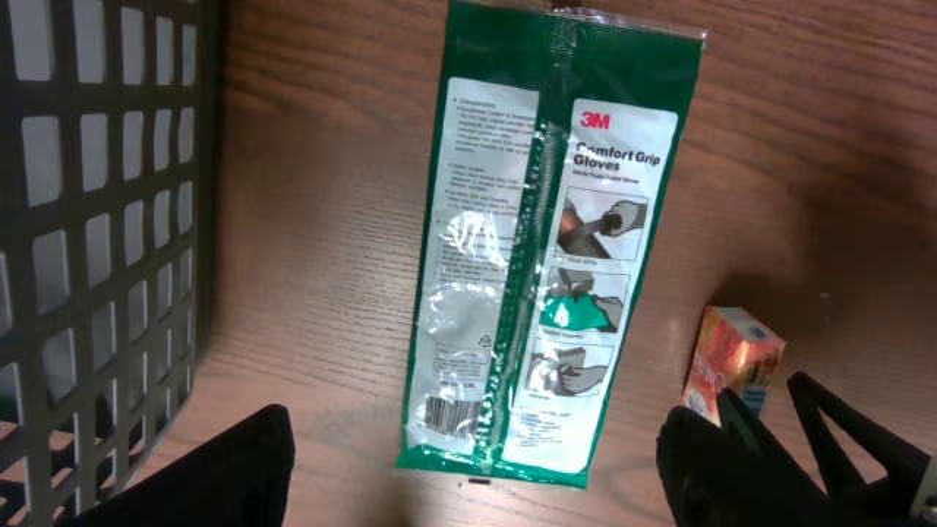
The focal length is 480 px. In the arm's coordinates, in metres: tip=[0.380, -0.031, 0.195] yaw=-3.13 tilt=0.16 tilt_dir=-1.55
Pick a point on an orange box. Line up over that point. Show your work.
Orange box: at (740, 349)
Where the gripper would land: (471, 226)
Offset right in the image ≈ 0.149 m
Offset up in the image ≈ -0.059 m
Image right, in the arm's axes = (cos(yaw), sin(yaw)) = (cos(-3.13), sin(-3.13)) = (-1.000, -0.012)
Image up, in the arm's axes = (-sin(yaw), cos(yaw)) = (0.012, -1.000)
Move = offset right × image right + offset up × image up = 0.149 × (-1.000, -0.012) + (-0.059) × (0.012, -1.000) = (-0.150, 0.057) m
Goal = tip + move = (0.380, -0.031) + (-0.150, 0.057) = (0.230, 0.026) m
Distance to move = √((-0.150)² + 0.057²) = 0.160 m
Lined up before the move (within 0.02 m)? 0.160 ≥ 0.02, so no
